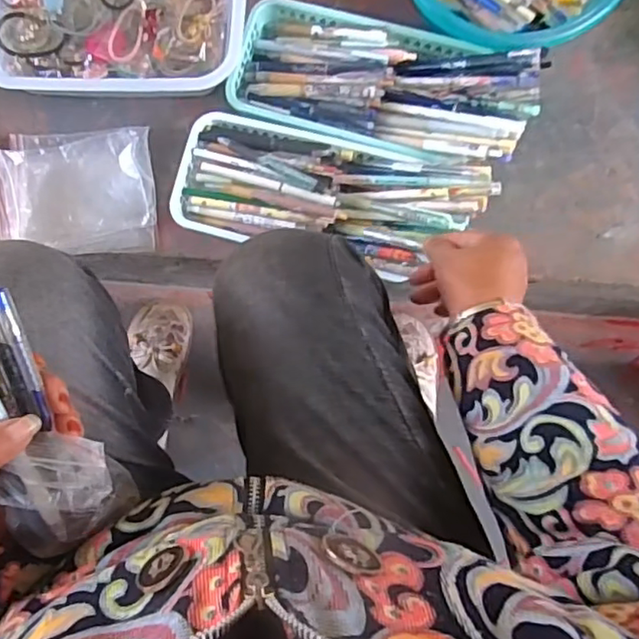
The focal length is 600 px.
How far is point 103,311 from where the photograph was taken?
0.428 metres

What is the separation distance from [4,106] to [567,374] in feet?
2.125

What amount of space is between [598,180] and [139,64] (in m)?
0.506

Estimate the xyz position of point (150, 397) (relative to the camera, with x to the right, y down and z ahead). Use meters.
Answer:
(-0.213, 0.098, 0.708)

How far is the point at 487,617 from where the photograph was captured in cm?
22.9

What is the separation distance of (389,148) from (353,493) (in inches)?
15.45

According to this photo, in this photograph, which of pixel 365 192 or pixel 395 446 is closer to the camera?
pixel 395 446

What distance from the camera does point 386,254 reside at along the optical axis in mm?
633

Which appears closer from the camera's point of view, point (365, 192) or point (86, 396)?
point (86, 396)

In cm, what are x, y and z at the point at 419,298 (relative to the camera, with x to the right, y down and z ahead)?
(7.9, -1.6, 56.8)

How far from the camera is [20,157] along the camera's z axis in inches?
25.28

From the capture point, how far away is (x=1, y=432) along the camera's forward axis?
0.282 m

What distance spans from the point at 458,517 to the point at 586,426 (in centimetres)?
9.9

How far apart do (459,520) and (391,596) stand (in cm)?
22.3

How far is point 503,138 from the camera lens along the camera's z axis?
647mm

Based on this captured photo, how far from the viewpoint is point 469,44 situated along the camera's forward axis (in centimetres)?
68.7

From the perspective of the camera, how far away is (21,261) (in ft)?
1.220

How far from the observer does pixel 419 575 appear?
0.242 meters

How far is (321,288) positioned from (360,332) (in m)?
0.041

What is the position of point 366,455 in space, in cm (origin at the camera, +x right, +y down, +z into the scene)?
(2.6, 9.3, 41.4)
